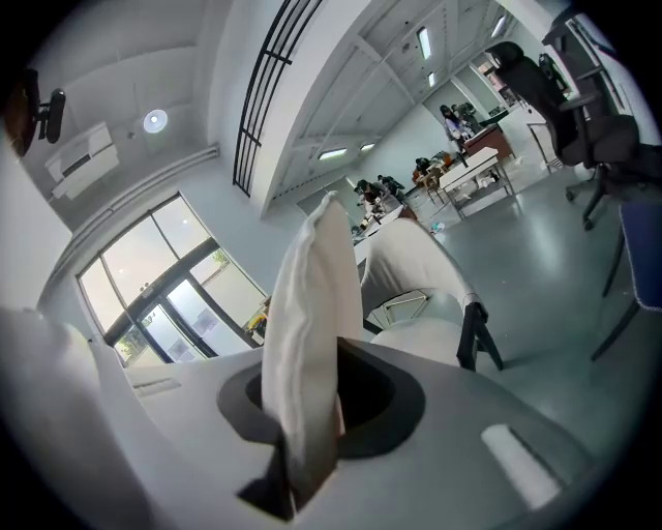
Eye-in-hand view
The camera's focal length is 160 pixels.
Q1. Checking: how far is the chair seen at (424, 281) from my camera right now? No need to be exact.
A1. 0.5 m

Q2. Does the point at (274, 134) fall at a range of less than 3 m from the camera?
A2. yes

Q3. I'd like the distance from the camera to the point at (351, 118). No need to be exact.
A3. 3.0 m

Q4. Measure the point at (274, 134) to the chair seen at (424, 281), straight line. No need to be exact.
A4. 2.7 m

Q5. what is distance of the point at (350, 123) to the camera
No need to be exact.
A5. 3.2 m

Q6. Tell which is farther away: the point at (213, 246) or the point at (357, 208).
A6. the point at (357, 208)

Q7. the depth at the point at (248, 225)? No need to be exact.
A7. 3.6 m

